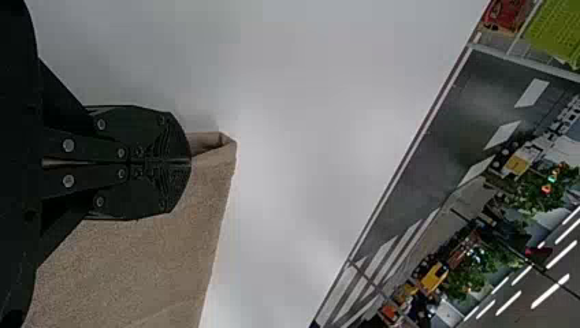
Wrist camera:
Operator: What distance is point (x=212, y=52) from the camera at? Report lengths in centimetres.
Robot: 21.2 centimetres
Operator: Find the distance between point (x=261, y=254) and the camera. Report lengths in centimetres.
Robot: 43.7 centimetres
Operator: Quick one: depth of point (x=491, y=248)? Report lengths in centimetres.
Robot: 978.0 centimetres
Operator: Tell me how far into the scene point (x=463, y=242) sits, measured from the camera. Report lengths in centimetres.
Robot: 994.8 centimetres
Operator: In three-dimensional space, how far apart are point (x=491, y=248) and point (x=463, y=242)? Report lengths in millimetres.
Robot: 898 millimetres
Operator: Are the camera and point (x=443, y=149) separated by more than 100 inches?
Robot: yes
